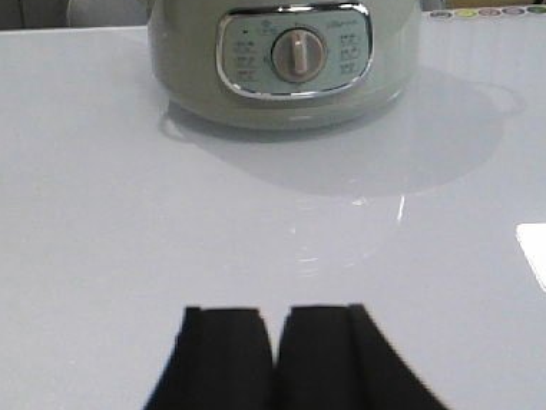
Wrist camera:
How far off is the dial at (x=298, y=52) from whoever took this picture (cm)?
52.7 centimeters.

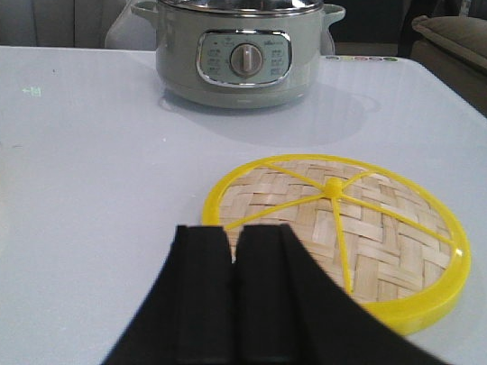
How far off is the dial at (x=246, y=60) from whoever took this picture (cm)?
55.1 centimeters.

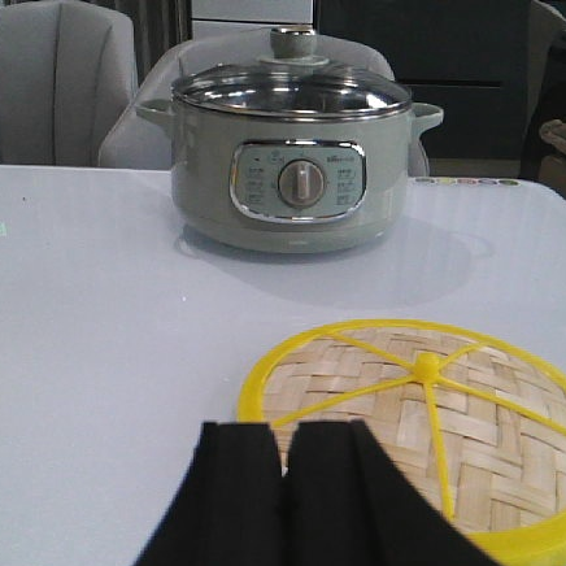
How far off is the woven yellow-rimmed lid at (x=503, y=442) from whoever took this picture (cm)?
34.2 centimeters.

